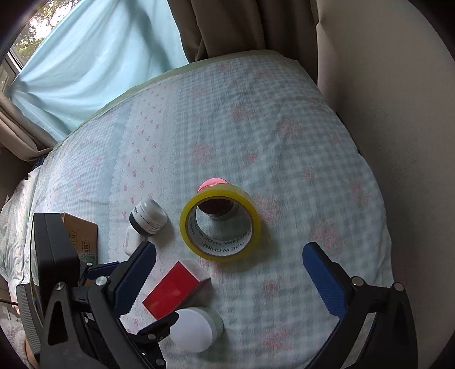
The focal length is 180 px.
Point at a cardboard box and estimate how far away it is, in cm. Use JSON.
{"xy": [82, 232], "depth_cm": 27.5}
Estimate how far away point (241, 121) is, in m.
0.320
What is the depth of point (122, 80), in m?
0.654
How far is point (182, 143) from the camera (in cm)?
33.8
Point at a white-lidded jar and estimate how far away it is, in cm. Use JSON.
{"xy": [147, 217], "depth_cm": 24.5}
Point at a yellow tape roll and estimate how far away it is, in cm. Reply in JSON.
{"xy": [210, 249], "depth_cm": 22.3}
